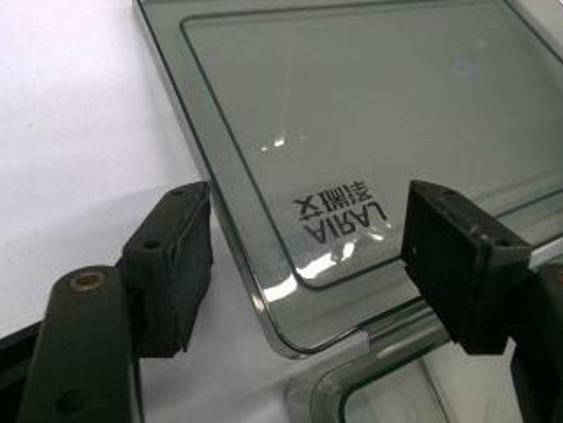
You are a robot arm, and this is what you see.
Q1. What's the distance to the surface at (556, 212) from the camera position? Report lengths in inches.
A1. Its depth is about 5.8 inches.

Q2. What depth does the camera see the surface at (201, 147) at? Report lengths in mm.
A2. I'd estimate 120 millimeters.

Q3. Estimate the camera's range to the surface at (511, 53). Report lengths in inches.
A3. The surface at (511, 53) sits about 7.2 inches away.

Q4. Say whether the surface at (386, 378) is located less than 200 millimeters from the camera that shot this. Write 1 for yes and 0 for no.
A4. 1

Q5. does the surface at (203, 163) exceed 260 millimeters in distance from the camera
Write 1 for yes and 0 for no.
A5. 0

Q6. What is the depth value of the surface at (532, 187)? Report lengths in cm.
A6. About 14.9 centimeters from the camera.

